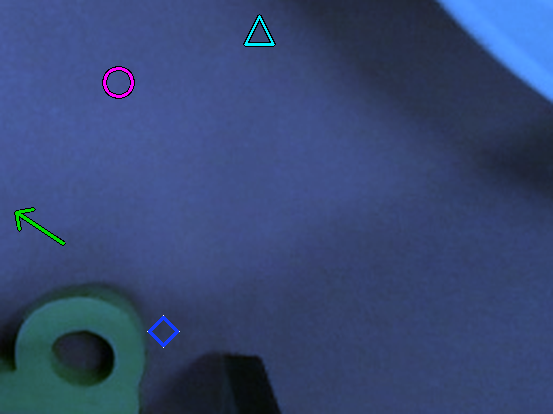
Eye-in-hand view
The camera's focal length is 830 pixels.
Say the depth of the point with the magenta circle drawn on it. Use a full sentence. Relative to the camera, the point with the magenta circle drawn on it sits at a depth of 0.147 m.
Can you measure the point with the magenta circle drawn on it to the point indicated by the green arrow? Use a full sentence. The point with the magenta circle drawn on it and the point indicated by the green arrow are 0.031 m apart.
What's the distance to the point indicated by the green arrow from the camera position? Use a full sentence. The estimated depth of the point indicated by the green arrow from the camera is 0.149 m.
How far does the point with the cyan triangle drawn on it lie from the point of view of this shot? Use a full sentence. The camera depth at the point with the cyan triangle drawn on it is 0.149 m.
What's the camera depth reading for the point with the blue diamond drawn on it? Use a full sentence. From the lens, the point with the blue diamond drawn on it is about 0.159 m away.
